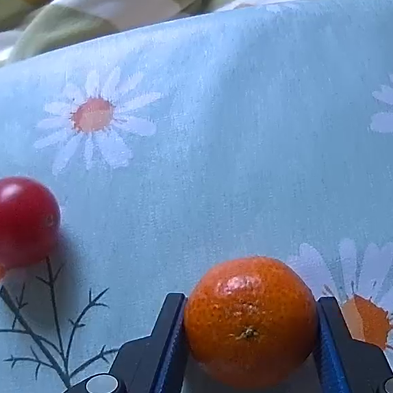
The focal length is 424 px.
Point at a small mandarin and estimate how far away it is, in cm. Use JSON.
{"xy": [249, 321], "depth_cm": 10.2}
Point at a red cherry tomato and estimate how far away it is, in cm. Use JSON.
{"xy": [16, 221], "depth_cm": 11.8}
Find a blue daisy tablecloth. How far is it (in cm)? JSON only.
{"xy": [255, 138], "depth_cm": 16.0}
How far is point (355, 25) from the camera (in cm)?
19.5
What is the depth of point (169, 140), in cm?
15.9
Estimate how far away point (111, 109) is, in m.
0.17
